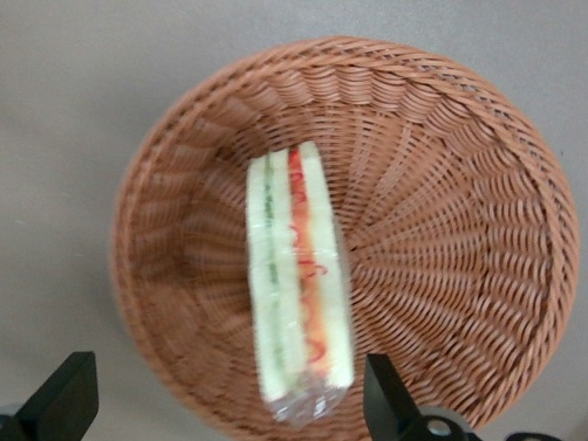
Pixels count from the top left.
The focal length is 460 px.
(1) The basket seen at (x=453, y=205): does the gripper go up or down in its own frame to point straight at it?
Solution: up
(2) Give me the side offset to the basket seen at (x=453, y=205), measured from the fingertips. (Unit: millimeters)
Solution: right 139 millimeters
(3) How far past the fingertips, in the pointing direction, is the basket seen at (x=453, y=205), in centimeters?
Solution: 15.1 centimeters
